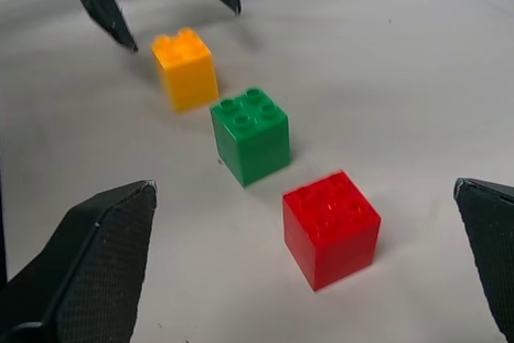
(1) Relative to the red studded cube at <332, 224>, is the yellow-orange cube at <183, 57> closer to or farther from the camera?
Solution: Farther
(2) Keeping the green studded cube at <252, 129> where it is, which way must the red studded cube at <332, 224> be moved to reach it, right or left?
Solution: Left
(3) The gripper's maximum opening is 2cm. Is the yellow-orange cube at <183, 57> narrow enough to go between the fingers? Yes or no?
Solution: No
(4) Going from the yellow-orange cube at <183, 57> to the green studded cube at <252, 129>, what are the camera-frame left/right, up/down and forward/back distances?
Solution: Right by 4.4cm, down by 4.6cm and back by 5.0cm
